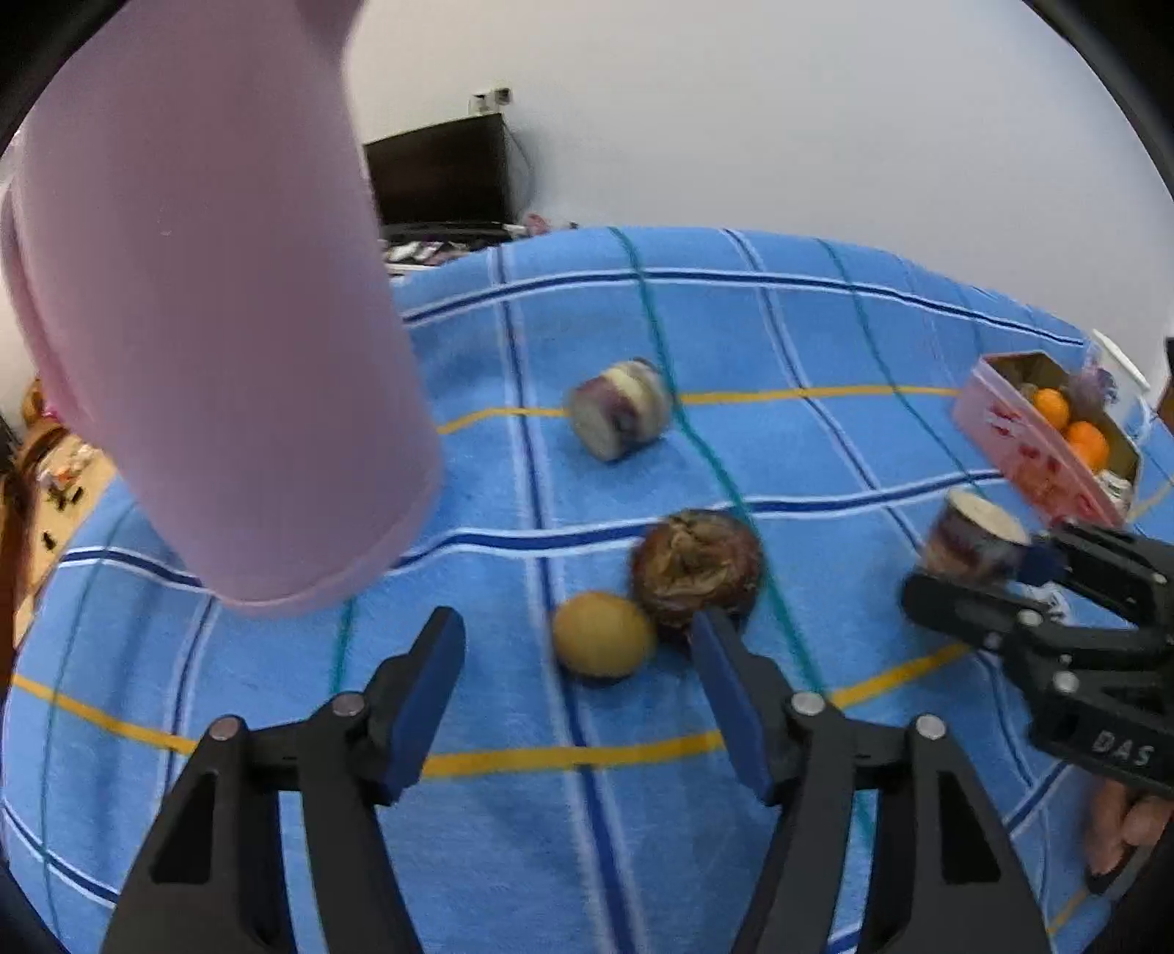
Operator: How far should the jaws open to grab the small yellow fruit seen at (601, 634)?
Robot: 30 mm
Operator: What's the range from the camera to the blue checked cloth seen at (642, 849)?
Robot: 89 mm
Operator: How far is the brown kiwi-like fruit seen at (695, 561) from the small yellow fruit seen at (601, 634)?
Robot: 35 mm
